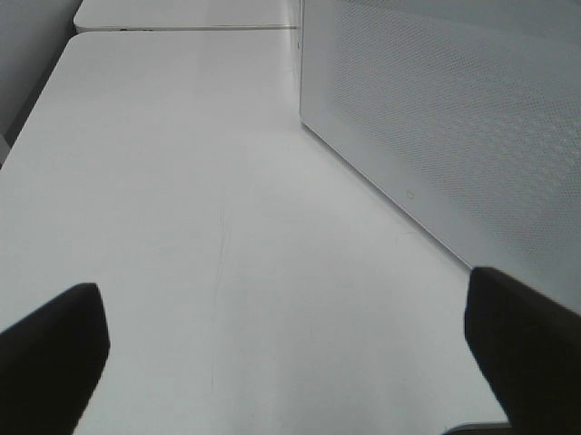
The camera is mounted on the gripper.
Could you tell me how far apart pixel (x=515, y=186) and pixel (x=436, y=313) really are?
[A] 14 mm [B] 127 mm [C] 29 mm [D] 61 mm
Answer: B
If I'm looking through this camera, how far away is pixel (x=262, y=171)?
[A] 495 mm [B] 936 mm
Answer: A
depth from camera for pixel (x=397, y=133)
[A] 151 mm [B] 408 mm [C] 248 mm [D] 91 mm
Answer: B
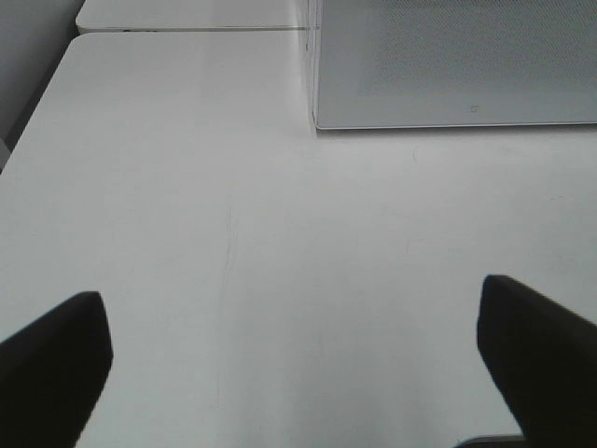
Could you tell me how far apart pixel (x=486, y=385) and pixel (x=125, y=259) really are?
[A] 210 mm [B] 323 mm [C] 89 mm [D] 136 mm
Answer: B
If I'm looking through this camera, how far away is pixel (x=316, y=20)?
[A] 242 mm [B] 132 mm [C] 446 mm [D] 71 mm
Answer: C
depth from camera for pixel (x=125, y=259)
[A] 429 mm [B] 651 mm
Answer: A
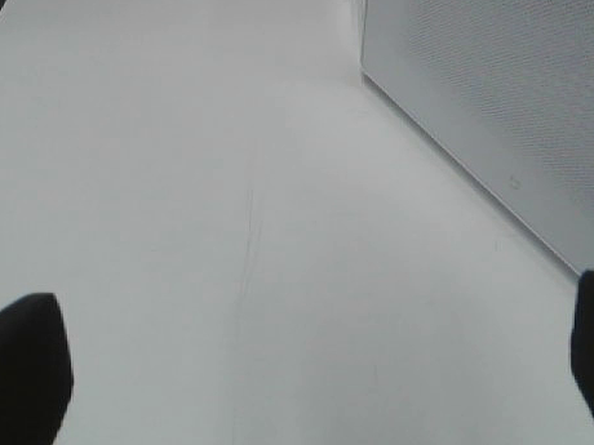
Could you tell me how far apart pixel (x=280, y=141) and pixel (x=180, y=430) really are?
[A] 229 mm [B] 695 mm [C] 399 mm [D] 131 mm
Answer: A
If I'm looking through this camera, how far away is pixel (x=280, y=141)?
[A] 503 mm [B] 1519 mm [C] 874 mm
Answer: A
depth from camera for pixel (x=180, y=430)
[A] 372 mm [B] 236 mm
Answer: A
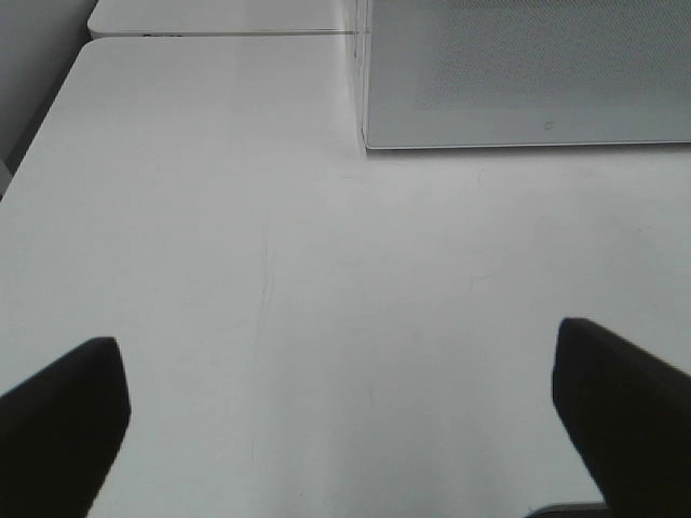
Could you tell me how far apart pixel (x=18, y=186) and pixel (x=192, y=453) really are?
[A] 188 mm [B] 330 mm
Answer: B
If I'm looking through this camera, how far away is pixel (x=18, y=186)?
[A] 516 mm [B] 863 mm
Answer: A
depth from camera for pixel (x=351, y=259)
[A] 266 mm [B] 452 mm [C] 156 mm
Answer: B
